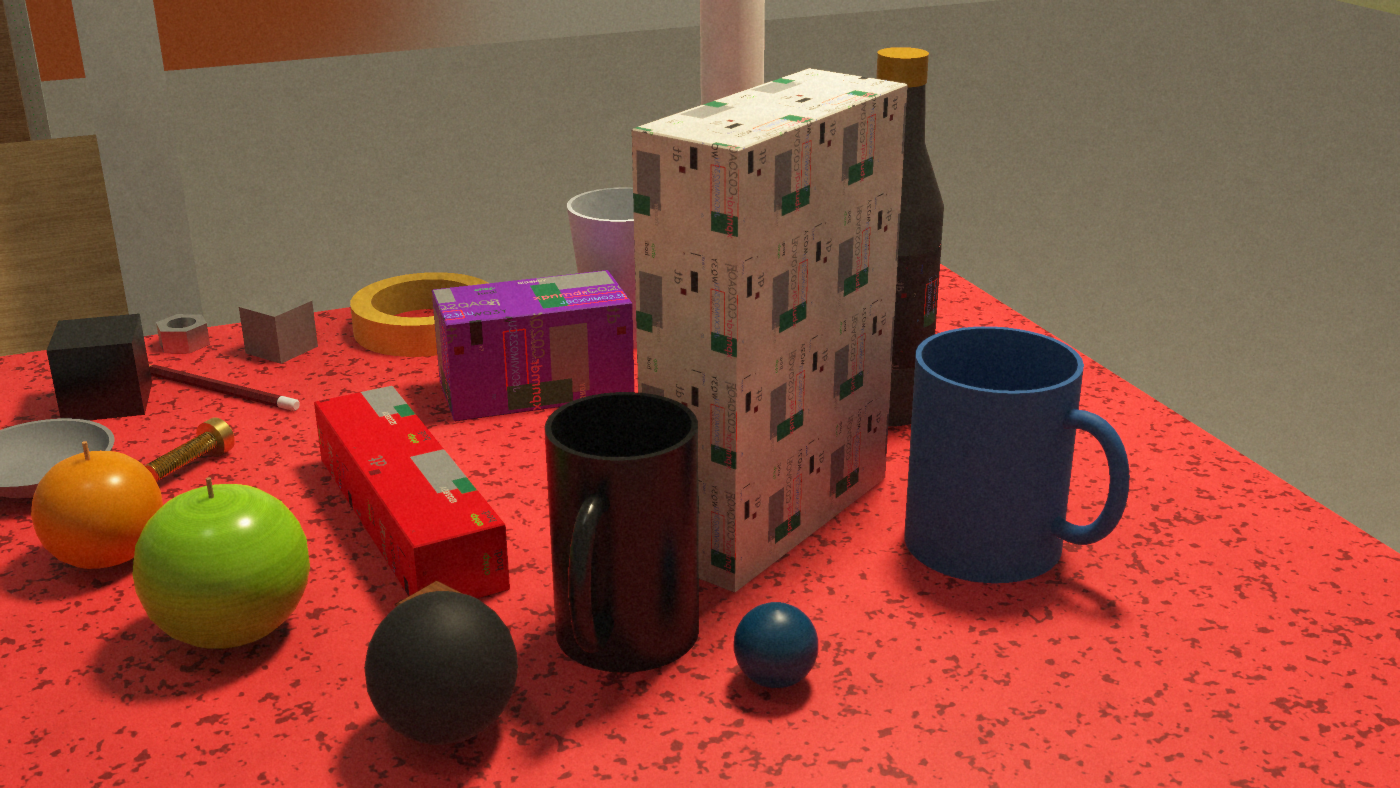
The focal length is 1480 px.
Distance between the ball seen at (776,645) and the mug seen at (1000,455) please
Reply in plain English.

Straight-line distance, the ball seen at (776,645) to the mug seen at (1000,455): 16.0 centimetres.

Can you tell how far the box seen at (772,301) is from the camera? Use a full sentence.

Seen from the camera, the box seen at (772,301) lies at a depth of 72.2 centimetres.

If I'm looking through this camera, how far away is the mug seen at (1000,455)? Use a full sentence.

The mug seen at (1000,455) appears at a camera distance of 74.2 centimetres.

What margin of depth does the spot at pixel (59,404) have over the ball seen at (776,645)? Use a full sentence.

Seen from the camera, the spot at pixel (59,404) lies further off than the ball seen at (776,645) by about 27.4 centimetres.

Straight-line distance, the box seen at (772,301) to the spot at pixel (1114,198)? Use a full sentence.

Going straight from the box seen at (772,301) to the spot at pixel (1114,198) covers 317.4 centimetres.

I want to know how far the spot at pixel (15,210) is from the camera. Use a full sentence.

From the viewpoint of this photo, the spot at pixel (15,210) is 254.4 centimetres away.

